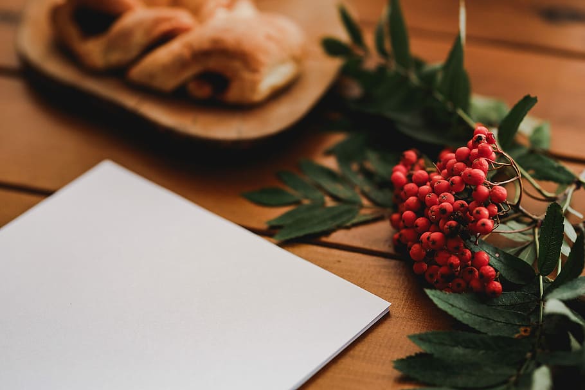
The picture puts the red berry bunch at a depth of 0.515 m.
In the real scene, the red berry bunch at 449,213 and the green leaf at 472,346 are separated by 0.075 m, point to point.
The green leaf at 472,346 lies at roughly 0.495 m from the camera.
